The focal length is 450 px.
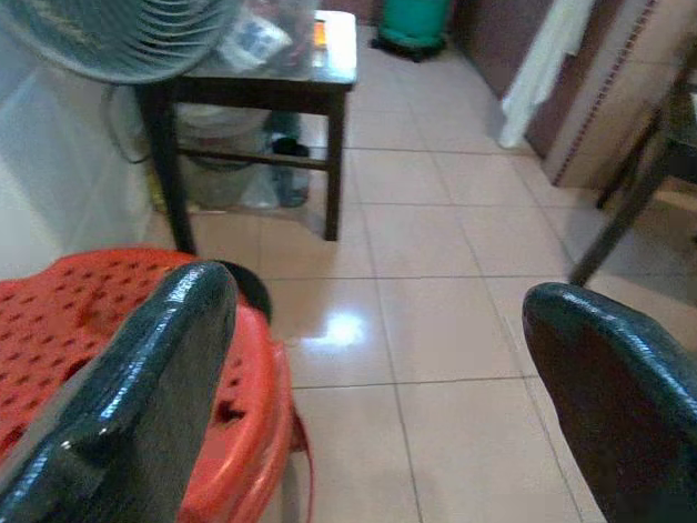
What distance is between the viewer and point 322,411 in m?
0.833

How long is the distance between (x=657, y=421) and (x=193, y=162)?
1.040 meters

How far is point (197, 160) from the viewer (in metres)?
0.993

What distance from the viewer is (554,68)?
1304mm

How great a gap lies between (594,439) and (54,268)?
0.467 meters

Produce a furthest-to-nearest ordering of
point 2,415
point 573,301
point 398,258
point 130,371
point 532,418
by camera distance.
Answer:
1. point 398,258
2. point 532,418
3. point 2,415
4. point 573,301
5. point 130,371

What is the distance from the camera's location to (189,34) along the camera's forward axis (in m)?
0.459

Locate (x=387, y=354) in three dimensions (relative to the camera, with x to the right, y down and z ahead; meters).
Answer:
(0.081, 0.190, 0.919)

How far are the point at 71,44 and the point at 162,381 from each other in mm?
511

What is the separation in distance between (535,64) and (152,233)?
1.155m

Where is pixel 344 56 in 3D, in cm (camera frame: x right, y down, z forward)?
(-0.7, -40.7, 89.7)

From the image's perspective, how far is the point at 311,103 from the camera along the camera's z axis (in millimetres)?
850

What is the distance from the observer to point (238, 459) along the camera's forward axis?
33.6 cm

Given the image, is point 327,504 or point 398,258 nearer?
point 327,504

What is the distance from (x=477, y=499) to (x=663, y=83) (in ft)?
3.674

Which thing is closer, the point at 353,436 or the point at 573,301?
the point at 573,301

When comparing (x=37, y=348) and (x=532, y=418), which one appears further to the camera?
(x=532, y=418)

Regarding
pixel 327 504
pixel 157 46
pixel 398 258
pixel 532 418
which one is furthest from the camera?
pixel 398 258

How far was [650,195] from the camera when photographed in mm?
898

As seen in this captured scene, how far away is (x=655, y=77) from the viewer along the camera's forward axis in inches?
44.93

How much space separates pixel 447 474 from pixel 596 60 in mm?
1106

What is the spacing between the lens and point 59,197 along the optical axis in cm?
66.0

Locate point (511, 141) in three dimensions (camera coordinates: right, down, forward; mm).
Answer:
(536, -394, 1480)
